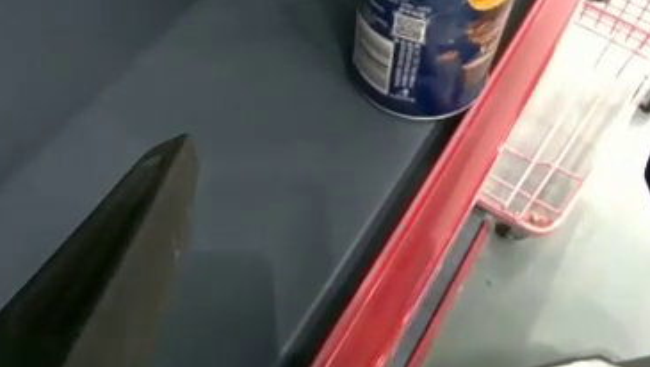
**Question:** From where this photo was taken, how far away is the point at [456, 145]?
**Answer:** roughly 256 mm

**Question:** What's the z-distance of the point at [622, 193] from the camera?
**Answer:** roughly 1309 mm

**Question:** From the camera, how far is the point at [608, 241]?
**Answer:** roughly 1252 mm

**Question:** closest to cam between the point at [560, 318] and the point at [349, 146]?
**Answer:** the point at [349, 146]

